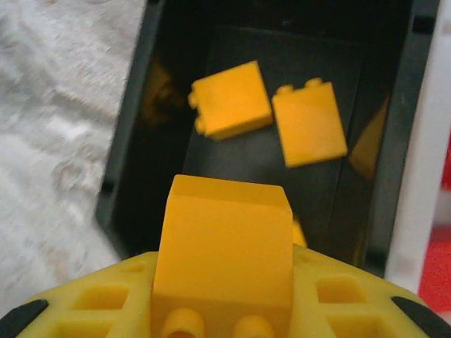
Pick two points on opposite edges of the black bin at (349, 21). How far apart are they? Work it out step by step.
Physical size ≈ 11.8 cm
Edges: (130, 73), (409, 131)
Size in the image = √((409 − 130)² + (131 − 73)²) = 285 px
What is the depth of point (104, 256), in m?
0.223
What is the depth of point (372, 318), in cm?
5.7
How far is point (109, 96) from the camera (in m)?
0.233
